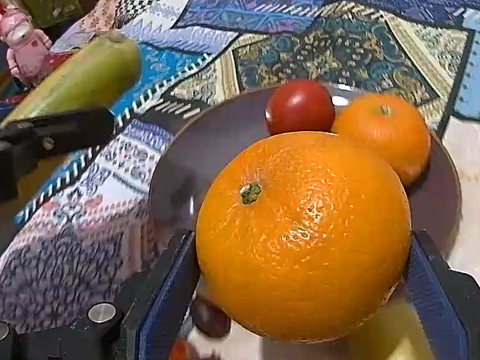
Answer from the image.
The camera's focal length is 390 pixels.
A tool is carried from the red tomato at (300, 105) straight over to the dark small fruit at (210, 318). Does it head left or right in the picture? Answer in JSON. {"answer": "left"}
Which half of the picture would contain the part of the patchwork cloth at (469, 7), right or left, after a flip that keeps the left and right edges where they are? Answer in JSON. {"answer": "right"}
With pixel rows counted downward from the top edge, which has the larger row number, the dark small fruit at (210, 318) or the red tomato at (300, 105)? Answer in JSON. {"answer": "the dark small fruit"}
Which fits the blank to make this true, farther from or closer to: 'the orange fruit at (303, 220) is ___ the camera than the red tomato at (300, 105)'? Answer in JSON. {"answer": "closer to"}
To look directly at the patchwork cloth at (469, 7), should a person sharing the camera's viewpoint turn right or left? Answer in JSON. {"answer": "right"}
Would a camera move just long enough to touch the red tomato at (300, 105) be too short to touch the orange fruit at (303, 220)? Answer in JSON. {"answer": "no"}
